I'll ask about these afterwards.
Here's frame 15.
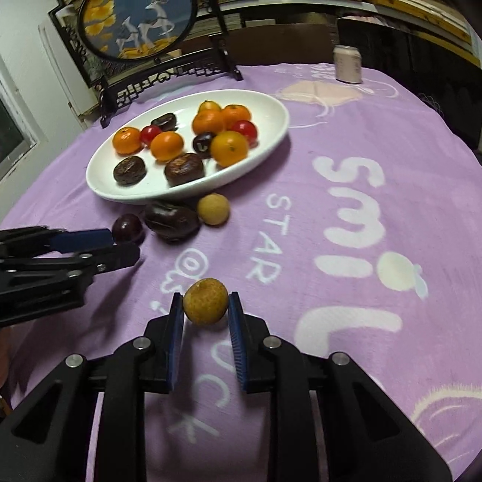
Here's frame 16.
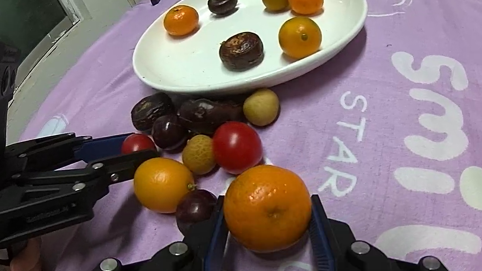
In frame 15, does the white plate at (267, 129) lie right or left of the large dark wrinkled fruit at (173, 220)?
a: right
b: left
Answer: a
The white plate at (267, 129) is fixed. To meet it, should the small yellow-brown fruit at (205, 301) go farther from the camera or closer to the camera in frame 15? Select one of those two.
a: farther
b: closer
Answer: a
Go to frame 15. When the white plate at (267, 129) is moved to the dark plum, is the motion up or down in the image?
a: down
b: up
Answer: a
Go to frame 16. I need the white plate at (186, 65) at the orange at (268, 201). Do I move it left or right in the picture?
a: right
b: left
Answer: a
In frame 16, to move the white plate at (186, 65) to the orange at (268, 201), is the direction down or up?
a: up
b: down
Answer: b
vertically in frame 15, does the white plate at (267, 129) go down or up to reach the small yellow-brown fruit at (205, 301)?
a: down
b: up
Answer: a
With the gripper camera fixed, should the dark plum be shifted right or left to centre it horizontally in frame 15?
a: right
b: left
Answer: a
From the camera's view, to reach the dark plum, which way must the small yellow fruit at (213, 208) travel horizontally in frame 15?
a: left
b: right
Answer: a
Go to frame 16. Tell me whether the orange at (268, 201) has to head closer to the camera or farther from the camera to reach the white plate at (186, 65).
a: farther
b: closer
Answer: a
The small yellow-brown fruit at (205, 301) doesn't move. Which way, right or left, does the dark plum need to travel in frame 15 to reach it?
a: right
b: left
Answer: a
